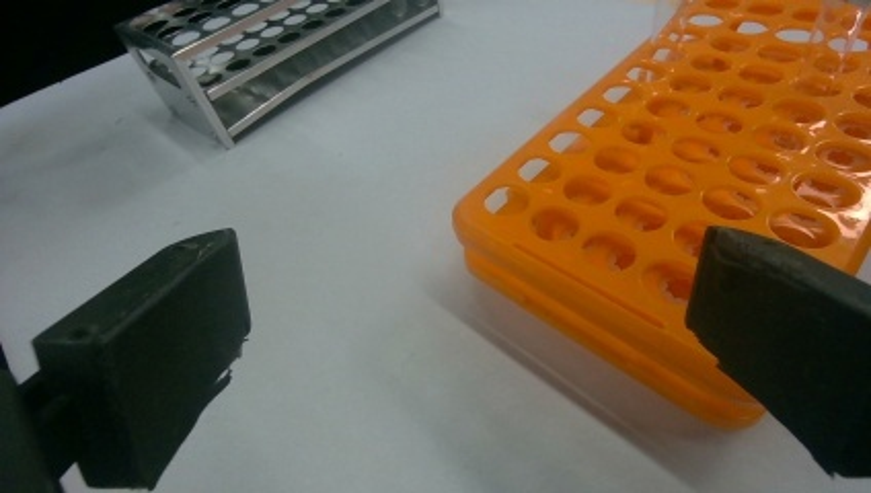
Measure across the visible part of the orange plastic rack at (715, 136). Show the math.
True span ≈ 12.6 cm
Edges: (581, 96), (845, 270)
Span in pixels = √((845 − 581)² + (270 − 96)²) = 316 px
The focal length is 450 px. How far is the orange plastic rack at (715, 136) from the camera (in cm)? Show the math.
Distance = focal length × true span / span in pixels = 450 × 12.6 / 316 = 17.9 cm
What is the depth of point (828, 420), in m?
0.062
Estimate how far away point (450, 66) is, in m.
0.360
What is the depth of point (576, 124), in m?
0.204
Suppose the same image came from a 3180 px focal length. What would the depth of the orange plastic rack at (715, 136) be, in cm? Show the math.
Distance = focal length × true span / span in pixels = 3180 × 12.6 / 316 = 126.8 cm
